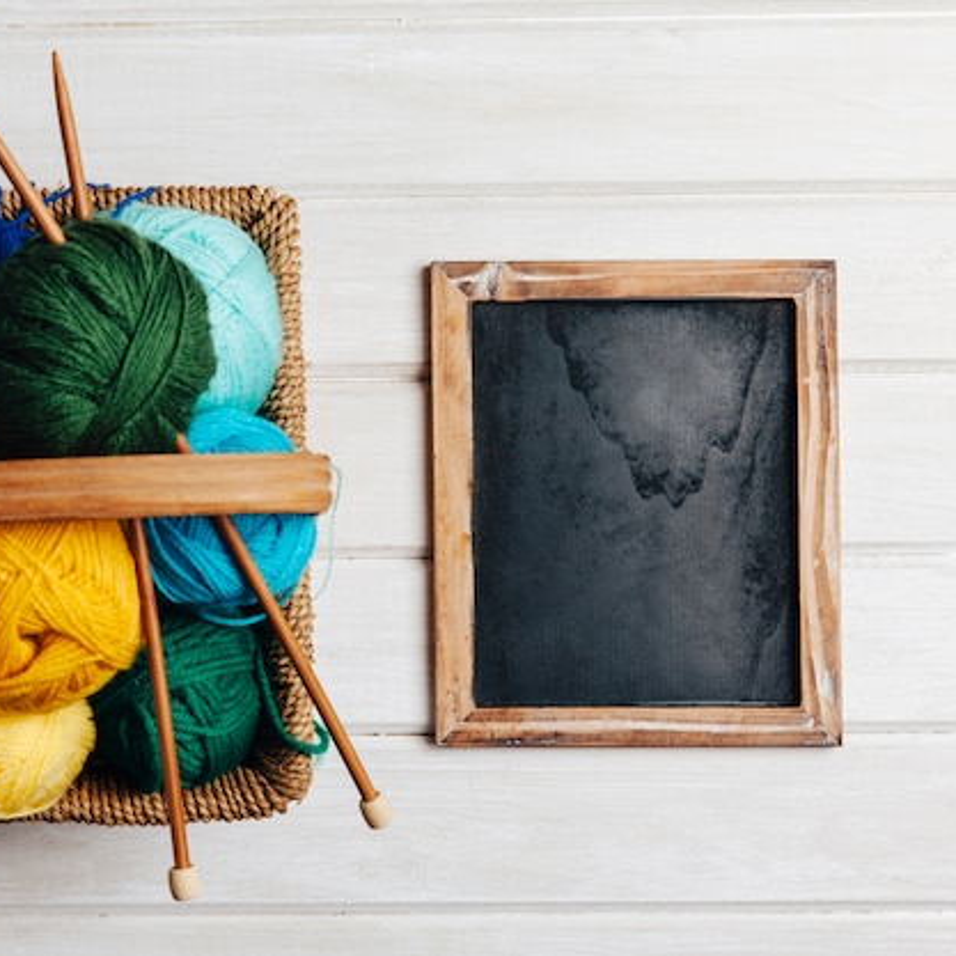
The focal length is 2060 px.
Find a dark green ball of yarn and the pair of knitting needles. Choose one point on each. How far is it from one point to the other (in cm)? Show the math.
Dark green ball of yarn: pixel (88, 347), depth ≈ 77.8 cm
Pair of knitting needles: pixel (140, 555), depth ≈ 81.1 cm
Difference in the image plane ≈ 8.2 cm
Depth difference = 81.1 - 77.8 = 3.3 cm
Straight-line distance = √(difference in the image plane² + depth difference²) = √(8.2² + 3.3²) = 8.8 cm
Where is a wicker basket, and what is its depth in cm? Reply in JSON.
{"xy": [287, 686], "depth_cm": 90.0}
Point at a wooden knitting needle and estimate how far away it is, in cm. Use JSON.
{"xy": [143, 553], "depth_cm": 81.1}
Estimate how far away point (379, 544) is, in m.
1.02
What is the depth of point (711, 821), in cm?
102.3
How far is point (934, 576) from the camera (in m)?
1.02
